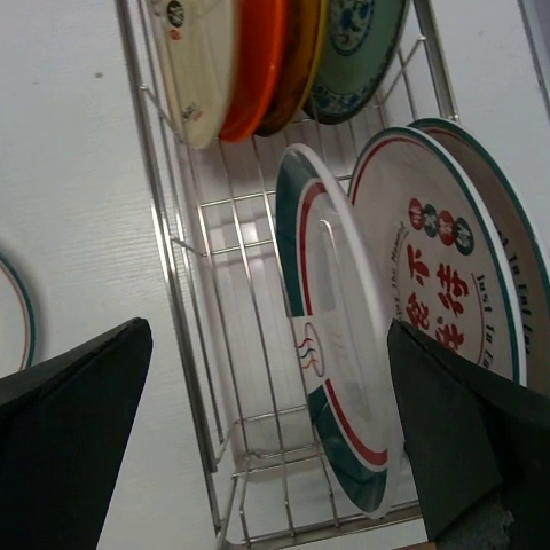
To keep away from the dish rack at (235, 174), should the gripper head left or head right? Answer: right
The orange-red plate at (262, 17) stays put while the dish rack at (235, 174) is moved to it. Is that move closer to the camera or farther from the camera? Answer: closer
Is the orange-red plate at (262, 17) more than 1.5 centimetres out of line with the gripper's direction of pointing? Answer yes or no. Answer: yes
